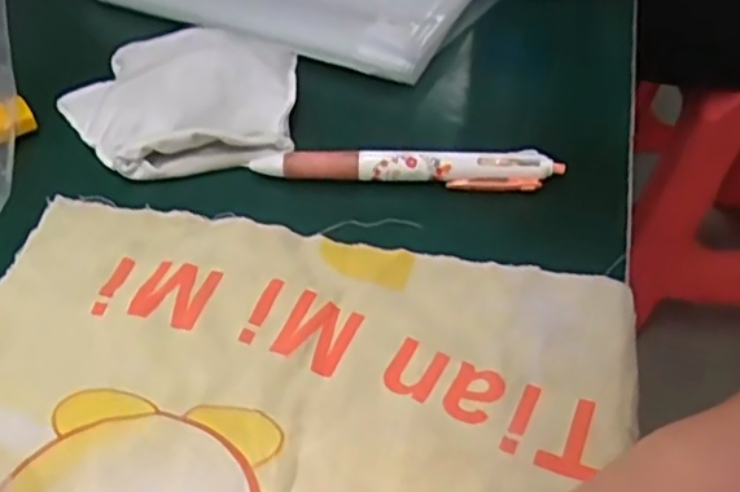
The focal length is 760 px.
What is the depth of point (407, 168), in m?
0.34
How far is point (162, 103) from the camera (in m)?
0.37
